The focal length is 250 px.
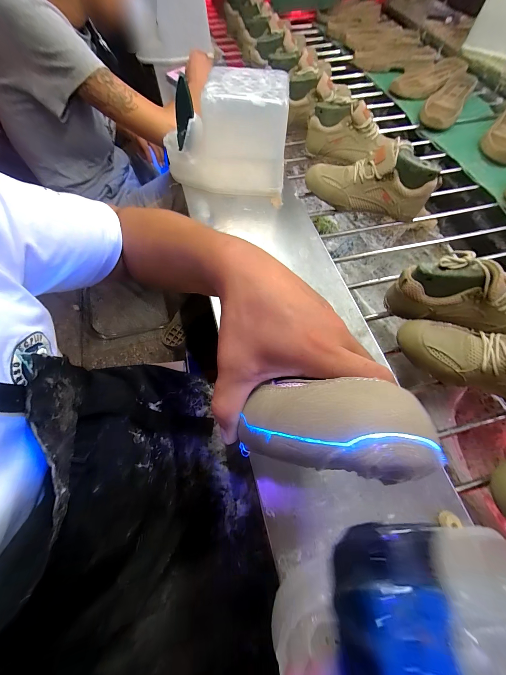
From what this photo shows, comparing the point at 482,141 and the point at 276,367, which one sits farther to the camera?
the point at 482,141

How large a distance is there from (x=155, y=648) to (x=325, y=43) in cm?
181.0

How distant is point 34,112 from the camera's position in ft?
1.869

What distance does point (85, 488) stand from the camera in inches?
11.03

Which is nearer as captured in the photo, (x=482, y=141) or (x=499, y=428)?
(x=499, y=428)

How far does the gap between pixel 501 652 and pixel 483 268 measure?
1.322ft

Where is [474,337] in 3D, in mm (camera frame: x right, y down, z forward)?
(330, 0, 378)

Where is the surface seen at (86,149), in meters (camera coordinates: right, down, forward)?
(-0.451, -0.506, 0.671)

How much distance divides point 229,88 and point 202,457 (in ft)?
2.077

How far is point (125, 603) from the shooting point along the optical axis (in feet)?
1.053

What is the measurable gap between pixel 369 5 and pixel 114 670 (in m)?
2.097

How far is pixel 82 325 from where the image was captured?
1.208 meters

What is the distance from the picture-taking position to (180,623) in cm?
34.2

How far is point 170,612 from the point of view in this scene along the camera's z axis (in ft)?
1.118

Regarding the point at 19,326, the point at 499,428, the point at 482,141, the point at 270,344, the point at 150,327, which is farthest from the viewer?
the point at 150,327

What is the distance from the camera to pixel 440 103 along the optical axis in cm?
76.1

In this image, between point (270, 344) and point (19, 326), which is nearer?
point (270, 344)

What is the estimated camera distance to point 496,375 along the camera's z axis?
0.351 meters

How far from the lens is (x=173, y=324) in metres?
0.800

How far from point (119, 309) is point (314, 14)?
1.576 metres

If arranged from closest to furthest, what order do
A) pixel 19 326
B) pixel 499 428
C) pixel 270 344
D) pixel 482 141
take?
pixel 270 344 → pixel 19 326 → pixel 499 428 → pixel 482 141

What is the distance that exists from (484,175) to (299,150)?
0.477 metres

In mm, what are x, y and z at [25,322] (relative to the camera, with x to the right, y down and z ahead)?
(-192, -13, 211)
